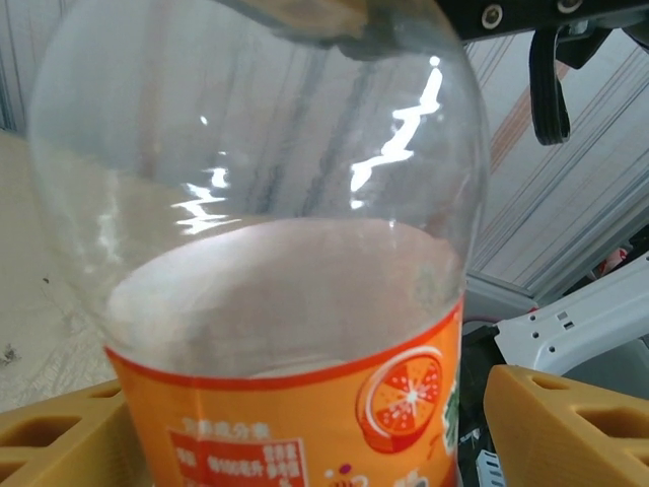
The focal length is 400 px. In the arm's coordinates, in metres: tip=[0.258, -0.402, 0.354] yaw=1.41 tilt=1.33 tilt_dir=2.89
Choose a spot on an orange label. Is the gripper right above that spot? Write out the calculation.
Orange label: pixel (368, 421)
Spot straight below the gripper: below the picture
Error right in the picture ≈ -0.006 m
Error up in the picture ≈ -0.025 m (measured parallel to the ground, though from here the point appears above the landing spot)
Picture right, in the arm's axes = (cos(yaw), sin(yaw)) = (cos(1.41), sin(1.41)) = (0.160, 0.987)
Picture up, in the arm's axes = (-sin(yaw), cos(yaw)) = (-0.987, 0.160)
Move = error right * picture right + error up * picture up = -0.006 * (0.160, 0.987) + (-0.025) * (-0.987, 0.160) = (0.024, -0.010) m
New position = tip + move = (0.258, -0.402) + (0.024, -0.010) = (0.282, -0.412) m
Distance to move = sqrt(0.024^2 + (-0.010)^2) = 0.026 m
Lined up (within 0.02 m)? 0.026 >= 0.02, so no
